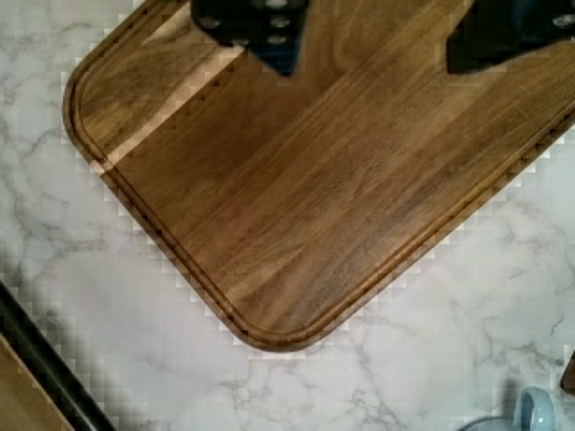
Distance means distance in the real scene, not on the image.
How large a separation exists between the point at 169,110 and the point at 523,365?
35.5 cm

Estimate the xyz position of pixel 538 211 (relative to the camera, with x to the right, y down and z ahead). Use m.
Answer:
(0.201, -0.004, 0.456)

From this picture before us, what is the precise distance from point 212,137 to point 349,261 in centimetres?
15.3

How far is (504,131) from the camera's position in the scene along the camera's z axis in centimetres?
45.0

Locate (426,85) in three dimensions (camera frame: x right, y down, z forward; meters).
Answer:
(0.113, -0.106, 0.455)

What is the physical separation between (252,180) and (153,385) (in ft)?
0.627

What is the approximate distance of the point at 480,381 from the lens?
45.2 cm

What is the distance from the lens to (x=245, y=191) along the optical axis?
1.498 feet

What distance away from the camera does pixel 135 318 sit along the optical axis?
468mm

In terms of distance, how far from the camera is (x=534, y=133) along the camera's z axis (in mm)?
449

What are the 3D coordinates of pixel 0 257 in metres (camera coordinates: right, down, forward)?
(-0.252, 0.037, 0.479)

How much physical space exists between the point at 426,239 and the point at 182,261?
200 mm

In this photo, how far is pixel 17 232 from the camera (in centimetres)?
48.0

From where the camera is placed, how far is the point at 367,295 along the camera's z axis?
1.477 feet

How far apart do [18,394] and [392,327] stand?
29.6 centimetres

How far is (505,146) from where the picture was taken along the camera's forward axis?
449 millimetres

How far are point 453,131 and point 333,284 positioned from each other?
0.513ft

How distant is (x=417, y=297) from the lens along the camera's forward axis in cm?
45.7
